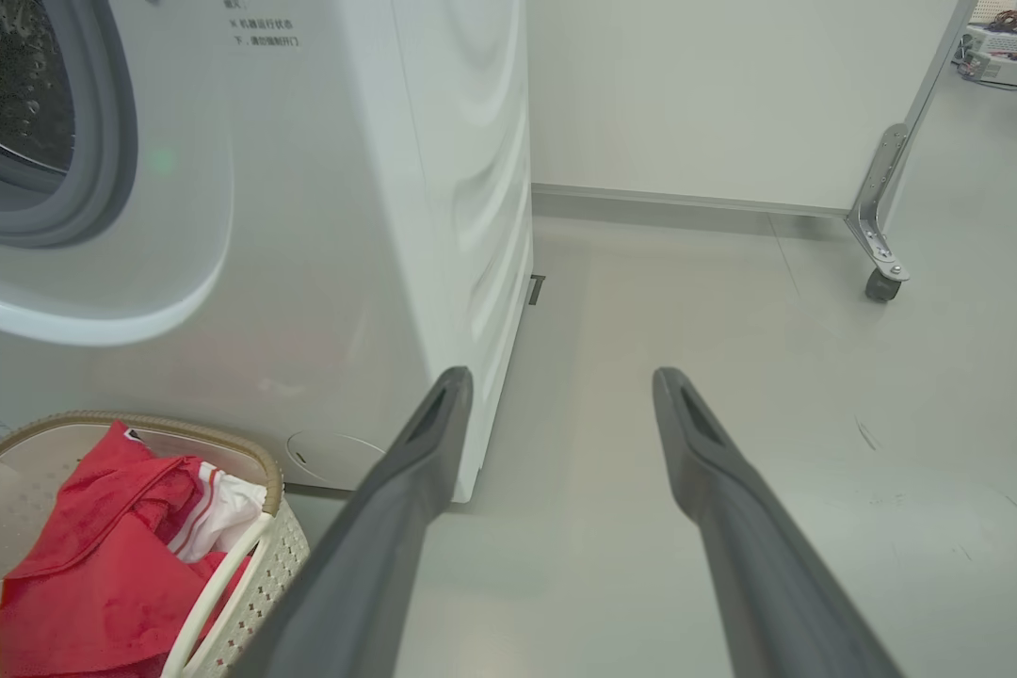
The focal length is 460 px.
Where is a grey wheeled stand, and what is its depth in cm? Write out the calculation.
Location: (889, 274)
Edge pixels: (877, 150), (877, 300)
Apparent size = 300 − 150 = 150 px
Physical size ≈ 24.3 cm
Distance from the camera = focal length × physical size ÷ apparent size = 460 × 24.3 ÷ 150 = 74.5 cm
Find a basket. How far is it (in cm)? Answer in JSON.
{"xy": [27, 450], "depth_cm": 37.3}
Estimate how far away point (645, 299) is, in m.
0.735
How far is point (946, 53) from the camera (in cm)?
61.6
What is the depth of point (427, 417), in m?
0.089
